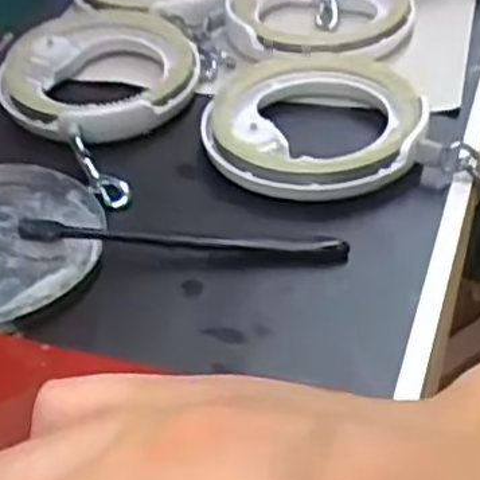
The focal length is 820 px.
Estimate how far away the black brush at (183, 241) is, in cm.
44.0
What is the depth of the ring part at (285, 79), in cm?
50.3
